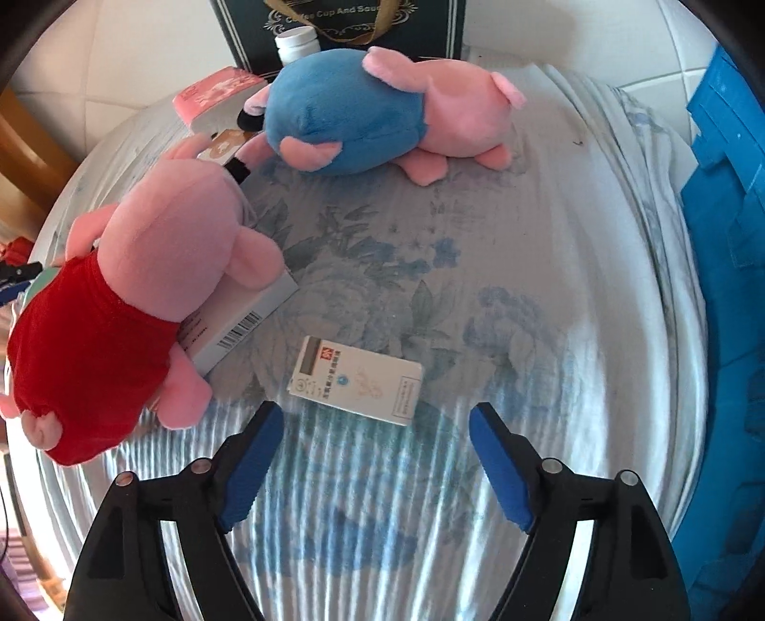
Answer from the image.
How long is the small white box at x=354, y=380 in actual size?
5.8 centimetres
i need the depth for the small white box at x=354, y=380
13.1 centimetres
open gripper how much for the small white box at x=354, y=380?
2.8 centimetres
